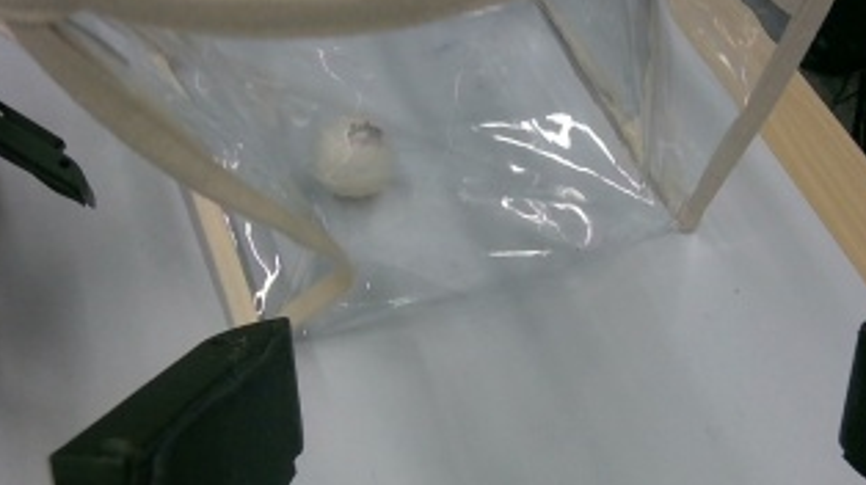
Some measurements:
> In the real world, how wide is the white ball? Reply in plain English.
Measured across, the white ball comes to 41 millimetres.
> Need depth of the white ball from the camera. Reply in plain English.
The estimated depth of the white ball from the camera is 328 millimetres.
